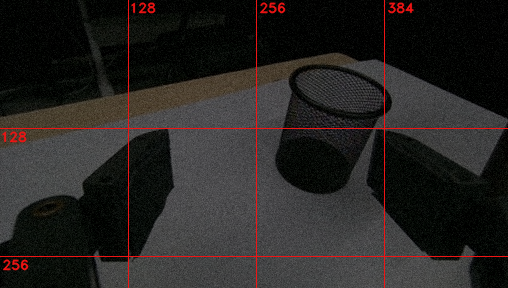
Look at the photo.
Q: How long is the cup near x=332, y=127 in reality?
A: The real-world length of the cup near x=332, y=127 comes to approximately 5.0 inches.
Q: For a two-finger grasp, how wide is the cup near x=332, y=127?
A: For the cup near x=332, y=127, the width is 3.1 inches.
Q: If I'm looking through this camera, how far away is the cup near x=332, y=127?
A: From where the picture was taken, the cup near x=332, y=127 is about 8.3 inches away.
